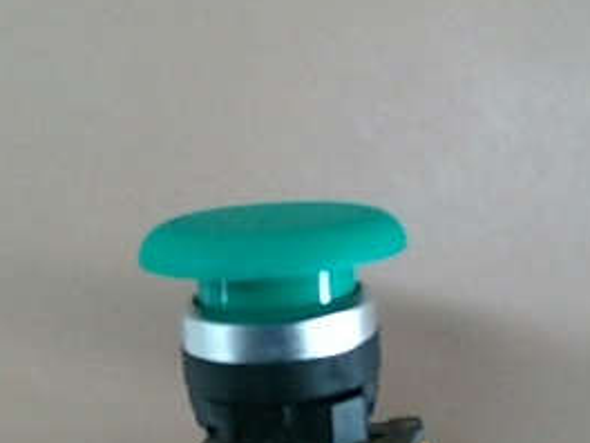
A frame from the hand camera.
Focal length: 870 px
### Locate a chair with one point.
I can't tell, because I don't see any chair.

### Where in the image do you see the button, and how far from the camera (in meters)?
(276, 242), 0.119 metres

